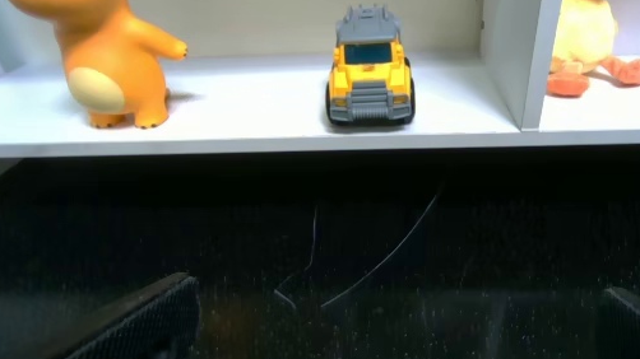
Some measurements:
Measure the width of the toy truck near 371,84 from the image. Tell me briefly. The toy truck near 371,84 is approximately 5.3 centimeters in width.
